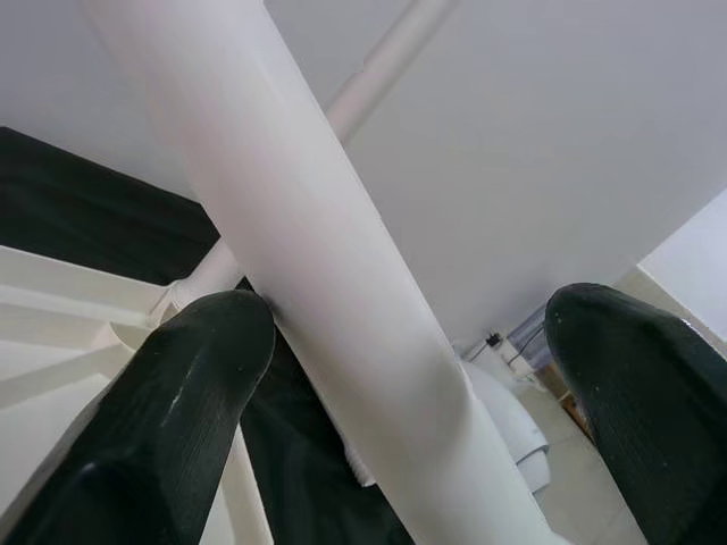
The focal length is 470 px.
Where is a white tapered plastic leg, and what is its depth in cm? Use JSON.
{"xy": [278, 187], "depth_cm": 8.7}
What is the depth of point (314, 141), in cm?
9.0
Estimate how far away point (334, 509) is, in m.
0.387
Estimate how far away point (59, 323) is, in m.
0.294
